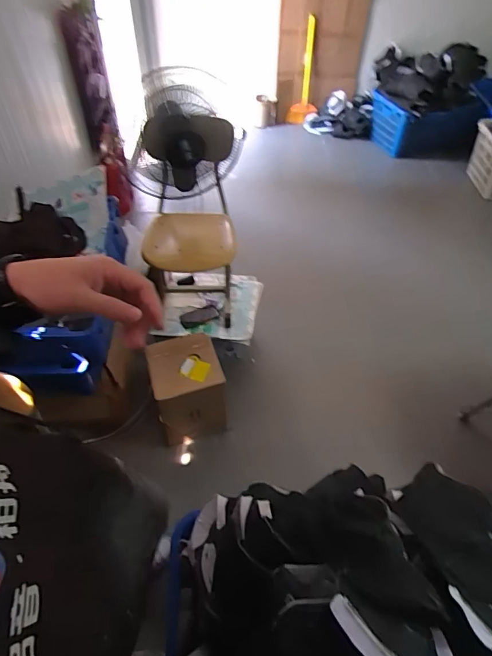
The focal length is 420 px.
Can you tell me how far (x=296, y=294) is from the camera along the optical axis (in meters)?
2.312

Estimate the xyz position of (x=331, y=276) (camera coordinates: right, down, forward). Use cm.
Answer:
(48.9, -29.7, 236.8)

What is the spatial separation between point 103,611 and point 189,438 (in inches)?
46.87

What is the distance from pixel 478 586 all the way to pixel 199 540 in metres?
0.653

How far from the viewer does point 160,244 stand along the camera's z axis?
1641mm

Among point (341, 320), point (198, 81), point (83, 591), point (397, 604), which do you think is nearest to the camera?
point (83, 591)

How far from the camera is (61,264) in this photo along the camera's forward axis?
43.1cm

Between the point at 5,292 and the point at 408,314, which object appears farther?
the point at 408,314

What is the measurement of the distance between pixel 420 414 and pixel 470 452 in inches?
10.46

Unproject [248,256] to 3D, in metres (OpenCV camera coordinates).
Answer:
(0.014, -0.419, 2.424)

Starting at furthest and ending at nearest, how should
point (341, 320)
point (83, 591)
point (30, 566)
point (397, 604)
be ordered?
point (341, 320) → point (397, 604) → point (83, 591) → point (30, 566)

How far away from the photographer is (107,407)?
5.849ft

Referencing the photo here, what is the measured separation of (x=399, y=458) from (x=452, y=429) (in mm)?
268

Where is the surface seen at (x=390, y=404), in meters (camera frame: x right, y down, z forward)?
(0.709, 0.376, 2.064)

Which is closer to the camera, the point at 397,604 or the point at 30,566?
the point at 30,566

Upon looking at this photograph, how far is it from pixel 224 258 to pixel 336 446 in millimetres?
1082

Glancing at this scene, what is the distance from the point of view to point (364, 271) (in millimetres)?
2364

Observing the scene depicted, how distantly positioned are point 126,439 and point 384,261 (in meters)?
1.661

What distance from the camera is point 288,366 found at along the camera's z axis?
2206 millimetres

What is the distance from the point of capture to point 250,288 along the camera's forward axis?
199.8cm

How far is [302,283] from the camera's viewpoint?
2.348m

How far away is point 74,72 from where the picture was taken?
7.541 feet

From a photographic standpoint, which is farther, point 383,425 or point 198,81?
point 383,425
